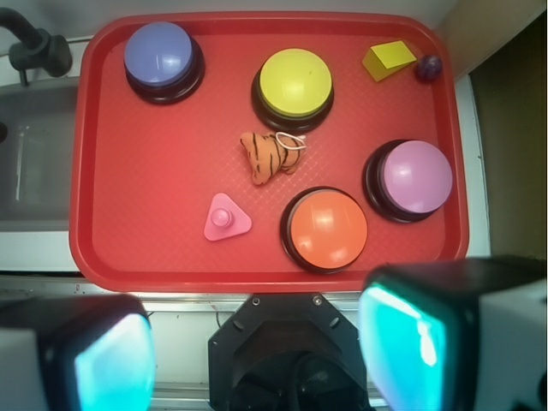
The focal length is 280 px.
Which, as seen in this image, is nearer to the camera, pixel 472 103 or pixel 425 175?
pixel 425 175

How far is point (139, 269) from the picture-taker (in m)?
0.288

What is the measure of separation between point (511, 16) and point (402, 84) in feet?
0.390

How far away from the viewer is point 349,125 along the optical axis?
0.993 feet

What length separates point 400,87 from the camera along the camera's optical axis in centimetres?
30.7

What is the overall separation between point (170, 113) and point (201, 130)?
39 mm

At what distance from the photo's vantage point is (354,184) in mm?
297

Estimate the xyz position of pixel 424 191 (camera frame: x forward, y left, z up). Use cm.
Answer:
(26.3, -15.6, 1.7)

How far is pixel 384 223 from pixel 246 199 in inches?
5.78

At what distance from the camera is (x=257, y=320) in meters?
0.269

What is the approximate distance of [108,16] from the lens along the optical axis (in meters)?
0.295

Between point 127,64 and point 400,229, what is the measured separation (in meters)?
0.328

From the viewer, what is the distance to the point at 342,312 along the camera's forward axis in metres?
0.282

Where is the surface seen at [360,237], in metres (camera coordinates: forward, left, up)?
(0.260, -0.092, -0.026)

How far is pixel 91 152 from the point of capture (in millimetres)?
291

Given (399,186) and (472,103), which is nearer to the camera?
(399,186)

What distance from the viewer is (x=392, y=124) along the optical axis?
304mm

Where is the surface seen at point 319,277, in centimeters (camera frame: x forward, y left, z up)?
(28.0, -5.9, -6.8)

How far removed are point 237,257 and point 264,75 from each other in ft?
0.597

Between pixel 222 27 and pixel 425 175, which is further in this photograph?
pixel 222 27

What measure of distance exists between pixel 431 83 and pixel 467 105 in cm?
5.1
